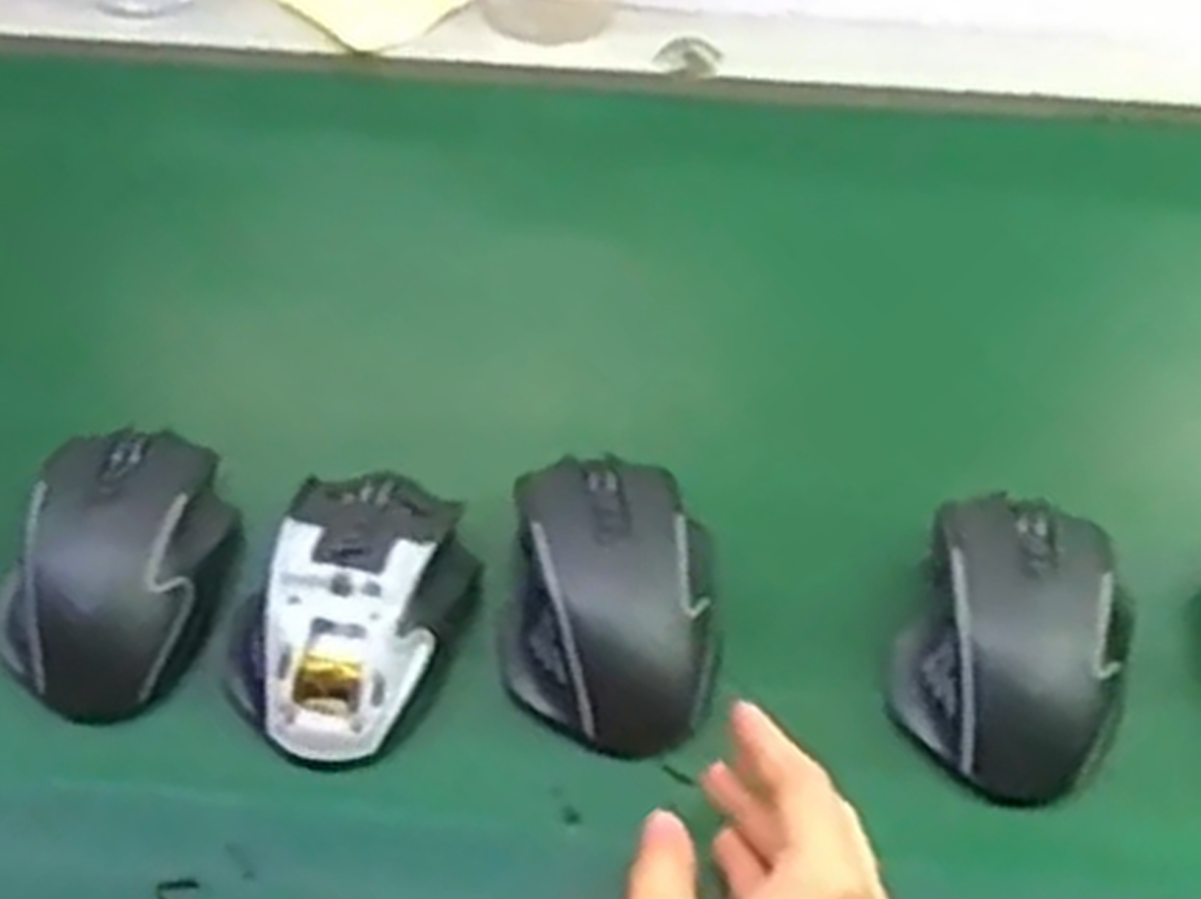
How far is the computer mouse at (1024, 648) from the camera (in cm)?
58.6
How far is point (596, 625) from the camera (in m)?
0.579
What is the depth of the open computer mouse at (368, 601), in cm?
60.5
